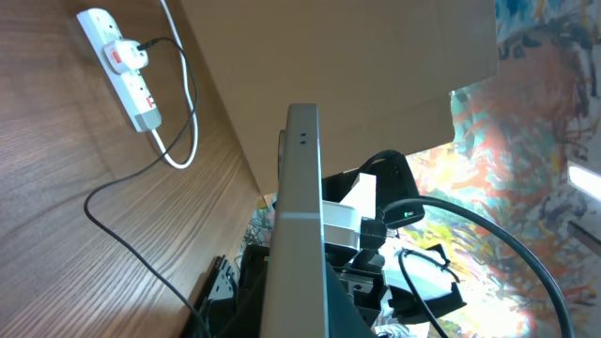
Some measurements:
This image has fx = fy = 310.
<question>How far from the camera would you say point (78, 99) is?</question>
<answer>43.5 cm.</answer>
<question>Distance from camera: which is greater, point (425, 46) or point (298, 174)?</question>
<answer>Point (425, 46).</answer>
<question>Which is the more distant of point (519, 23) and point (41, 29)?</question>
<answer>Point (519, 23).</answer>
<question>How far is point (445, 237) from me, looking through this camera?</question>
<answer>280.9 cm.</answer>
<question>Is distance camera to point (205, 190) smaller than 35 cm?</question>
<answer>No.</answer>
<question>Please give distance of point (519, 23) from point (78, 99).</question>
<answer>269.6 cm.</answer>
